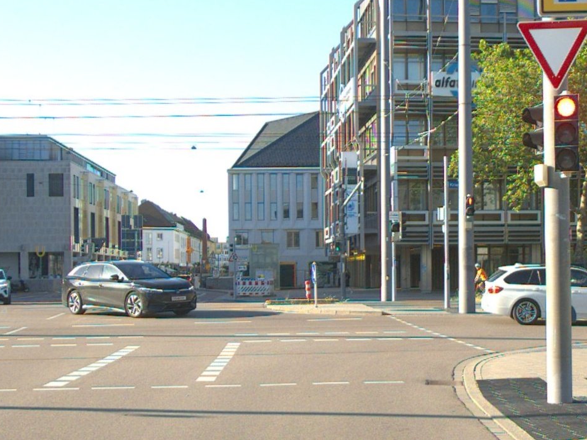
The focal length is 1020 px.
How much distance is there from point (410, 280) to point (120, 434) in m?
65.9

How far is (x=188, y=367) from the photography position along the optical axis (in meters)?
15.3

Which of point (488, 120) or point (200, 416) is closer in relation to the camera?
point (200, 416)

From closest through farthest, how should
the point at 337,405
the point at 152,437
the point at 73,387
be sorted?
the point at 152,437 → the point at 337,405 → the point at 73,387

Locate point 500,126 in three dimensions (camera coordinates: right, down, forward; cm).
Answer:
(1171, -505, 5728)

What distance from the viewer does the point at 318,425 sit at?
9.59m

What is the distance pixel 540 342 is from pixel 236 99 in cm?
1681

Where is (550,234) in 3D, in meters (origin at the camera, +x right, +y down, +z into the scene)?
(17.21, 0.88, 67.29)

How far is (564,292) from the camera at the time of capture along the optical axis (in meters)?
25.1

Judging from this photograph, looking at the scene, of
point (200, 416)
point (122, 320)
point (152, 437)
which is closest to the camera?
point (152, 437)

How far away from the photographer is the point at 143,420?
9924 millimetres

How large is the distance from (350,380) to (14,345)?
9.08 m

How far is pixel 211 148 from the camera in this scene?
3743cm

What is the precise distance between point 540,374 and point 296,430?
5.63 meters

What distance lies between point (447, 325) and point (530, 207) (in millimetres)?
45329

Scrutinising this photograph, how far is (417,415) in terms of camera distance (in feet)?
33.7

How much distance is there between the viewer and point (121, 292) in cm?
2920

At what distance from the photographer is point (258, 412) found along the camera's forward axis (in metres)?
10.5

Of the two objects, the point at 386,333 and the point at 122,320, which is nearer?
the point at 386,333

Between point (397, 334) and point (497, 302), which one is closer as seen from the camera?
point (397, 334)

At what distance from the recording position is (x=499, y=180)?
6733 centimetres

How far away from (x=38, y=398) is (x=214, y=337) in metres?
9.66

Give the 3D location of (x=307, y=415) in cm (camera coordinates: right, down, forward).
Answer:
(14, 190, 1028)
